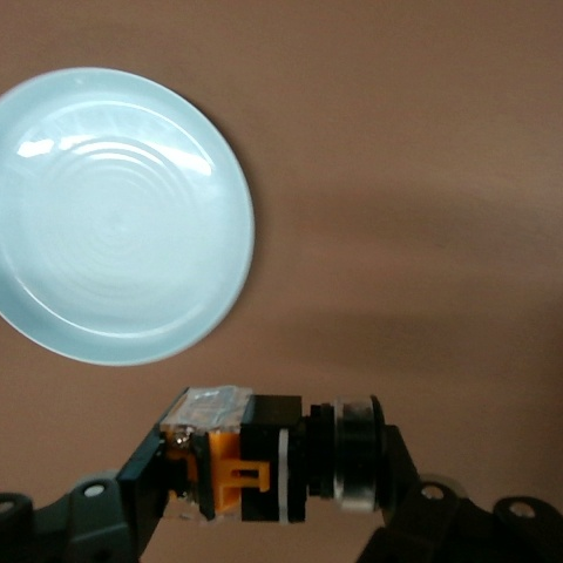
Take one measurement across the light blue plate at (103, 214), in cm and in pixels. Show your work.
Physical span ≈ 18.3 cm
Opposite edges: (39, 342), (166, 89)
Span in the image = √((166 - 39)² + (342 - 89)²) = 283 px
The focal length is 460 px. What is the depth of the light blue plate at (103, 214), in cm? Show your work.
Depth = focal length · physical span / span in the image = 460 · 18.3 / 283 = 29.7 cm
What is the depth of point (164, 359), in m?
0.323
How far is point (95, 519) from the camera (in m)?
0.099
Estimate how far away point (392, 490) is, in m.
0.123
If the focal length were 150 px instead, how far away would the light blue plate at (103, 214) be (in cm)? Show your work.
Depth = focal length · physical span / span in the image = 150 · 18.3 / 283 = 9.7 cm
